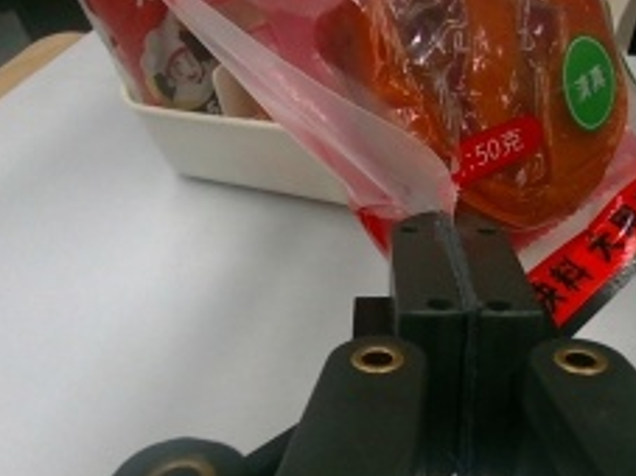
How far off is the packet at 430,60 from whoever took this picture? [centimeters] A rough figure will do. Around 13 centimeters.
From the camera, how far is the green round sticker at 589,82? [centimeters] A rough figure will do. Around 14 centimeters.
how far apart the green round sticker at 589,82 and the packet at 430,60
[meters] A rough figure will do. Around 0.04 meters.
